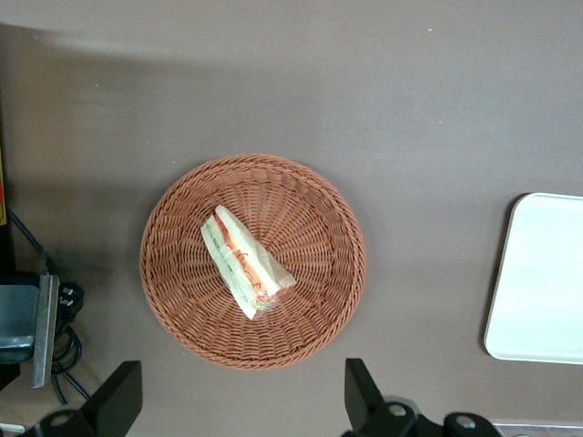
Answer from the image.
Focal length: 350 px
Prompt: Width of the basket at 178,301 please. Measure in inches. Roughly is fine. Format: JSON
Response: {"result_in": 11}

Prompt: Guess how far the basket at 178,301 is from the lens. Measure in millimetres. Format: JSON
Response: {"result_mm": 491}

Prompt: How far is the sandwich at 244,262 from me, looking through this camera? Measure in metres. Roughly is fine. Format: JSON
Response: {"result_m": 0.41}

